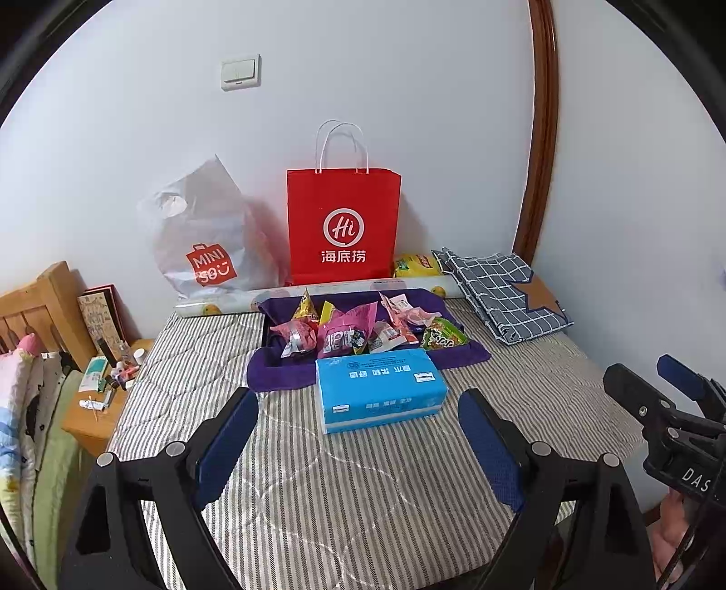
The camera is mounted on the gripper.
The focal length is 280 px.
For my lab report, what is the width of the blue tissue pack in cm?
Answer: 9.2
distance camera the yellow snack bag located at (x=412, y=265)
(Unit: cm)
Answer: 67.2
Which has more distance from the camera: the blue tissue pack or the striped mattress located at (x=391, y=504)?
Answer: blue tissue pack
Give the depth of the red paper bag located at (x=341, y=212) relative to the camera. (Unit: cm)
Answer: 53.5
